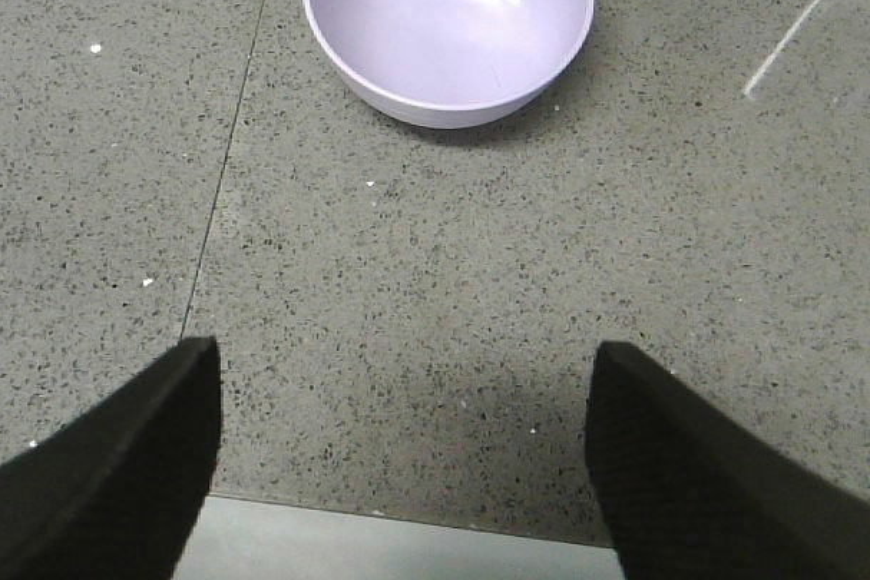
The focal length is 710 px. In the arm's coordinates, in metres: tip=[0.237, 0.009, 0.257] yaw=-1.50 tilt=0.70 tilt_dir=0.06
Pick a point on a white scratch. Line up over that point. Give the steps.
White scratch: pixel (804, 15)
Going straight down, the gripper lands at: (395, 433)
Error right in the image ~ 0.226 m
Error up in the image ~ 0.229 m
Image right, in the arm's axes = (cos(yaw), sin(yaw)) = (cos(-1.50), sin(-1.50)) = (0.071, -0.997)
Image up, in the arm's axes = (-sin(yaw), cos(yaw)) = (0.997, 0.071)
Move = error right * image right + error up * image up = 0.226 * (0.071, -0.997) + 0.229 * (0.997, 0.071) = (0.244, -0.209) m
Target = tip + move = (0.237, 0.009) + (0.244, -0.209) = (0.481, -0.200) m
Length of the move = sqrt(0.244**2 + (-0.209)**2) = 0.321 m
Lined up already (within 0.02 m)? 0.321 >= 0.02, so no
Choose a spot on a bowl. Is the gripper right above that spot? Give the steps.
Bowl: pixel (447, 0)
Going straight down, the gripper lands at: (395, 433)
Error right in the image ~ 0.024 m
Error up in the image ~ 0.220 m
Image right, in the arm's axes = (cos(yaw), sin(yaw)) = (cos(-1.50), sin(-1.50)) = (0.071, -0.997)
Image up, in the arm's axes = (-sin(yaw), cos(yaw)) = (0.997, 0.071)
Move = error right * image right + error up * image up = 0.024 * (0.071, -0.997) + 0.220 * (0.997, 0.071) = (0.221, -0.008) m
Target = tip + move = (0.237, 0.009) + (0.221, -0.008) = (0.458, 0.001) m
Length of the move = sqrt(0.221**2 + (-0.008)**2) = 0.221 m
Lined up (within 0.02 m)? 0.221 >= 0.02, so no
